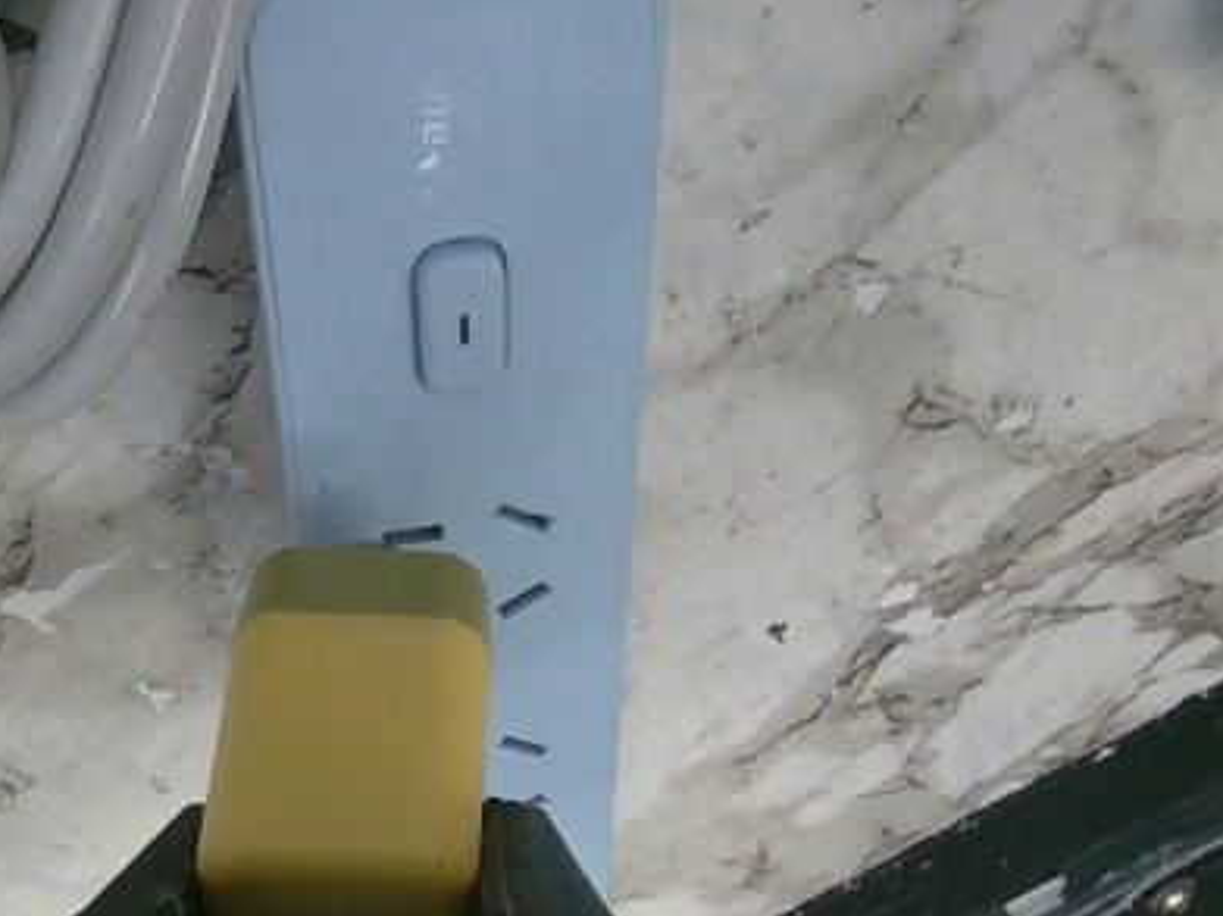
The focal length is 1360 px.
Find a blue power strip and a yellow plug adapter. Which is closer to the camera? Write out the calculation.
Blue power strip: pixel (451, 364), depth ≈ 15.6 cm
Yellow plug adapter: pixel (348, 801), depth ≈ 12.5 cm
Compare the depths: 12.5 < 15.6
Closer to the camera: yellow plug adapter
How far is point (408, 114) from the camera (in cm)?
13.7
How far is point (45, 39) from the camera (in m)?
0.12
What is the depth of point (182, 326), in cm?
17.6
